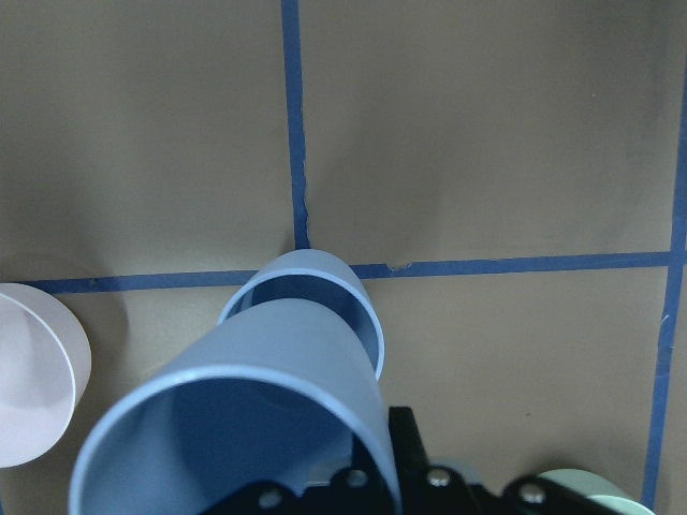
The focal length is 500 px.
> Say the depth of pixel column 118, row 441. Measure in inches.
5.2 in
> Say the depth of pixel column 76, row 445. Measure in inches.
13.9 in
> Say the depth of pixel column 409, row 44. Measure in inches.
11.6 in
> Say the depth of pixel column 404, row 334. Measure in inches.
13.2 in
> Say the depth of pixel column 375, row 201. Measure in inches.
12.4 in
